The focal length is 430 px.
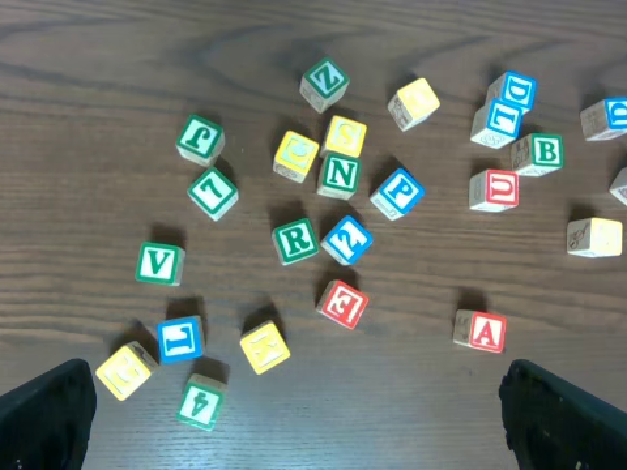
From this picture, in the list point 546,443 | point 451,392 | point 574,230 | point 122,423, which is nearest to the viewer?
point 546,443

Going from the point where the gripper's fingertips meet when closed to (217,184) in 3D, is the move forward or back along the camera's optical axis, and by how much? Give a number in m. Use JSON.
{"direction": "forward", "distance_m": 0.243}

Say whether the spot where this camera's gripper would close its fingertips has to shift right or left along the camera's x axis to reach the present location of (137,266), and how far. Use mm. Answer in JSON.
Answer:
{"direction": "left", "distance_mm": 131}

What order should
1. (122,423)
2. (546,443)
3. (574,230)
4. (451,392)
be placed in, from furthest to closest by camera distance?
(574,230), (451,392), (122,423), (546,443)

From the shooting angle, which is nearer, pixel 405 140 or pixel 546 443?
pixel 546 443

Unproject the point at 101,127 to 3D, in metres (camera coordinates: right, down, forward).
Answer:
(-0.186, -0.094, 0.361)

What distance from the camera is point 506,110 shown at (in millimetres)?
385

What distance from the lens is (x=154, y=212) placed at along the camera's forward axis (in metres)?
0.359

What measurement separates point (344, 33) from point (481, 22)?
0.142 meters

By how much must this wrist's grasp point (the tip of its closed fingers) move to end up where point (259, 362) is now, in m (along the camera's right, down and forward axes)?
(-0.037, 0.065, 0.231)

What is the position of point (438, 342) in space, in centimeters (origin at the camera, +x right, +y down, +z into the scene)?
(11.0, 9.5, 38.0)

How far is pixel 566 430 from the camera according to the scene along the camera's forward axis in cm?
7.4

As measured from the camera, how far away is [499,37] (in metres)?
0.429

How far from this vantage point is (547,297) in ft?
1.315

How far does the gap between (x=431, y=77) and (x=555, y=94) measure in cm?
12.9

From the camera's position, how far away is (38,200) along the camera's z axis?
13.61 inches

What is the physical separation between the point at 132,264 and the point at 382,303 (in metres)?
0.217

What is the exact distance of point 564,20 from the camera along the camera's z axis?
0.444 meters

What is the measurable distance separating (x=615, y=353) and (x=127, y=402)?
43.8 cm

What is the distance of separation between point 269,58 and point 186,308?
23.9cm

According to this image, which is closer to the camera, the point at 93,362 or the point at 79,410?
the point at 79,410

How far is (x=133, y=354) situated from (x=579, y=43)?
51.4 cm

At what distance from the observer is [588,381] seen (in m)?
0.396

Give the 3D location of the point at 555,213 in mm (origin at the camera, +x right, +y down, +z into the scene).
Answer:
(230, -21, 413)

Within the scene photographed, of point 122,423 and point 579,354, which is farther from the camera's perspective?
point 579,354

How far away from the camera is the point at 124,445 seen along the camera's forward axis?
33.2 cm

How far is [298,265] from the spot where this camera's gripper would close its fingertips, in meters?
0.276
